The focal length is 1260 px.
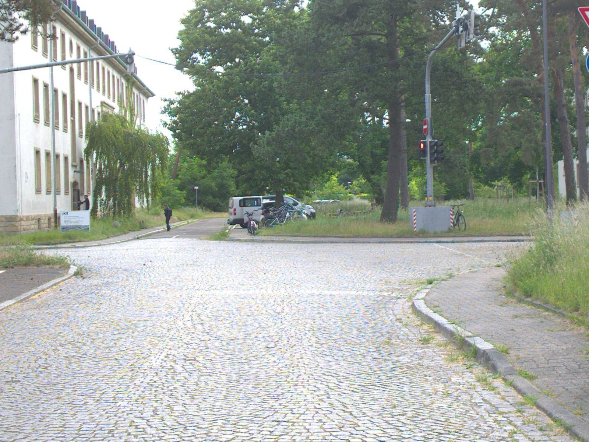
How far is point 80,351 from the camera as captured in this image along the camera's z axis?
12938 mm

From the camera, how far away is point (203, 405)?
938 centimetres

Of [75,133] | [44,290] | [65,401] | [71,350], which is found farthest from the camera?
[75,133]

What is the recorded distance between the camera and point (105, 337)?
1409 centimetres

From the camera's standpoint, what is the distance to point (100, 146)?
75.1 m

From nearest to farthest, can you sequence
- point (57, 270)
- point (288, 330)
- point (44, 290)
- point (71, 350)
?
point (71, 350), point (288, 330), point (44, 290), point (57, 270)

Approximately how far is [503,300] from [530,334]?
168 inches

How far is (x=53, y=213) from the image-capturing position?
2460 inches

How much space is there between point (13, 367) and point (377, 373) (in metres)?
3.49

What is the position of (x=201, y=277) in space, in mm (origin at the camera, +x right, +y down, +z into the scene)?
(-1787, 1089, 24306)

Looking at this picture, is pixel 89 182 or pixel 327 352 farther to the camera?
pixel 89 182

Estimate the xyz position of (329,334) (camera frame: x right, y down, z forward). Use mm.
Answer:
(390, 1271, 14162)

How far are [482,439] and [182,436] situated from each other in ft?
6.31

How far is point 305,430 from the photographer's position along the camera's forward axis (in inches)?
324

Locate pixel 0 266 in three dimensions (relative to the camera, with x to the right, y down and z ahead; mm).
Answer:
(-6571, 1009, 28201)

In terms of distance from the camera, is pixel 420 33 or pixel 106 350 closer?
pixel 106 350

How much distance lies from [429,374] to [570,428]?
2674 mm

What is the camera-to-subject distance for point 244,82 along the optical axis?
208 feet

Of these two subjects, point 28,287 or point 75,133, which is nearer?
point 28,287

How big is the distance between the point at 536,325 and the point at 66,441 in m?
7.06

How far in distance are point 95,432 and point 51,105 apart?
55788 mm

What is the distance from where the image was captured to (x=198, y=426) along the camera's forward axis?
835 centimetres

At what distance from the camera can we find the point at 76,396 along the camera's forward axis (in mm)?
9982
